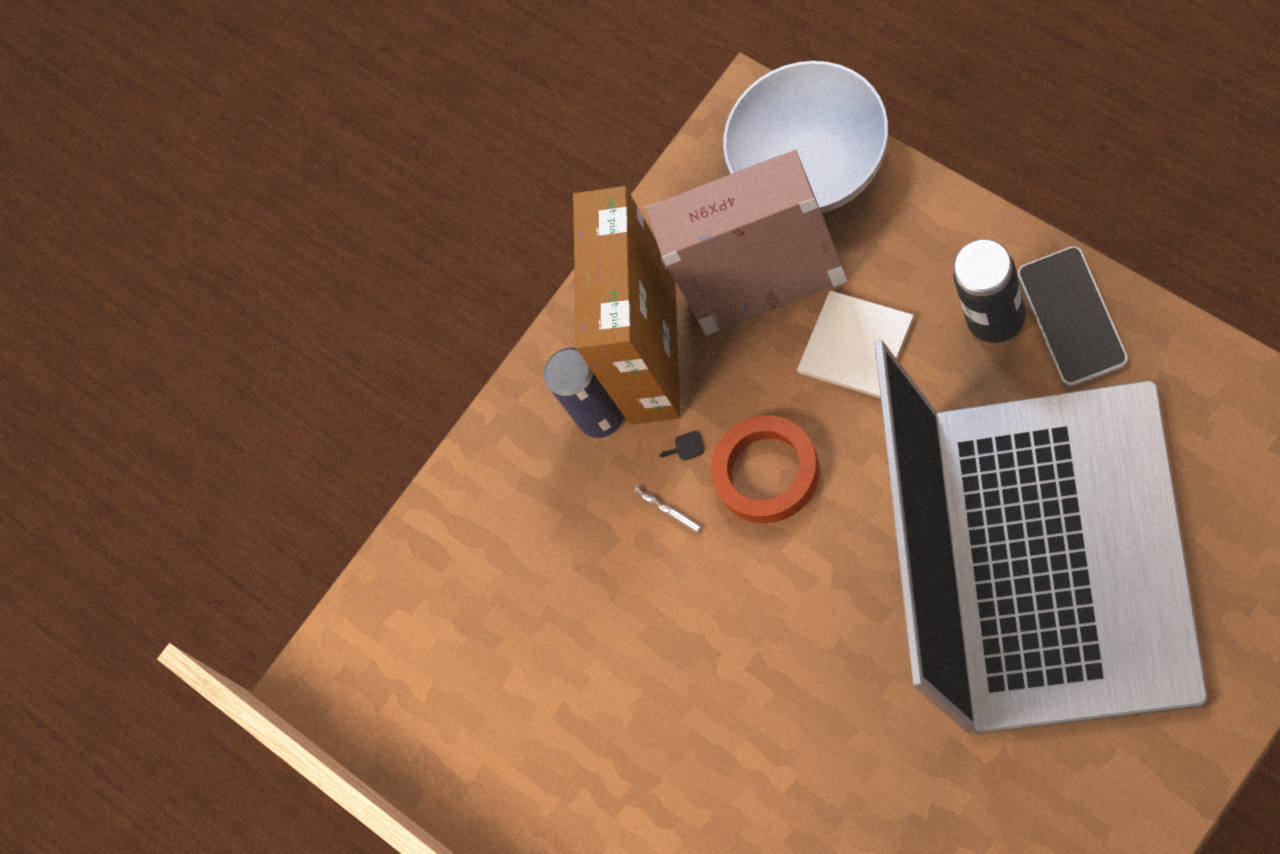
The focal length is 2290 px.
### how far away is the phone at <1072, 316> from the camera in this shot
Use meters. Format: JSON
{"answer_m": 2.35}

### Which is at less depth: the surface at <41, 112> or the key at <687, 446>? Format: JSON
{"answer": "key at <687, 446>"}

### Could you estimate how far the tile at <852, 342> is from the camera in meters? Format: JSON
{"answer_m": 2.40}

